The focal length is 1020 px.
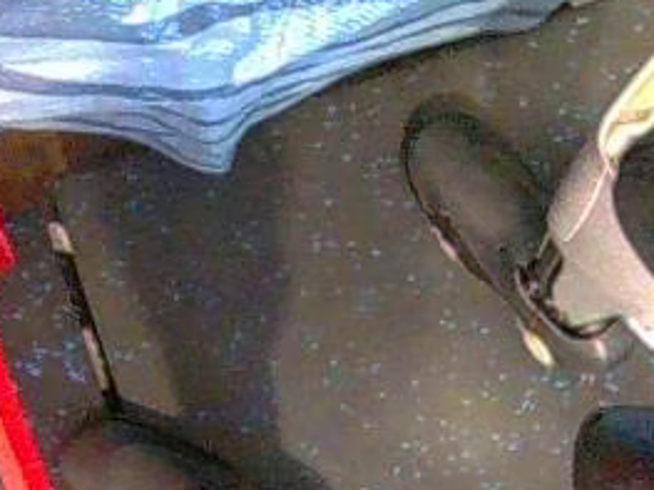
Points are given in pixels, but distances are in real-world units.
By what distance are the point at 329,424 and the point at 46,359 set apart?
0.192 m

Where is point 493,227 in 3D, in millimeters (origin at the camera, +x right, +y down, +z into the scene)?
(92, -9, 590)

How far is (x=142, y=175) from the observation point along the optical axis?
649 millimetres

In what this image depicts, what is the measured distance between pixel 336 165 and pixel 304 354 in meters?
0.125

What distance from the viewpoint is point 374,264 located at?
67.3cm

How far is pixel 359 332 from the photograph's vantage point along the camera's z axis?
2.210 ft

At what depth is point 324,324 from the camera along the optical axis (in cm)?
67.1

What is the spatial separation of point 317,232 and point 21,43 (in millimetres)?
383

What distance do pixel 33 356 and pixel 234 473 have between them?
0.151 meters

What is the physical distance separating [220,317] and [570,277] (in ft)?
0.756

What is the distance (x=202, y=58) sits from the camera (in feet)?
1.139

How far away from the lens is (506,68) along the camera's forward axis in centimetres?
68.2

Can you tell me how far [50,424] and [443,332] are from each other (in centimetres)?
26.5

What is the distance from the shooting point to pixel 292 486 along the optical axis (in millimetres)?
673

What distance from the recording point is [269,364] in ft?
2.190

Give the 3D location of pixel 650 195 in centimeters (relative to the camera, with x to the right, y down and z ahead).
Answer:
(9.8, -1.4, 32.9)

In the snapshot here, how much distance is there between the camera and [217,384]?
0.664 meters

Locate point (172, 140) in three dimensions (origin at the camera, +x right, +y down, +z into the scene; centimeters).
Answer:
(-7.0, -4.7, 45.8)
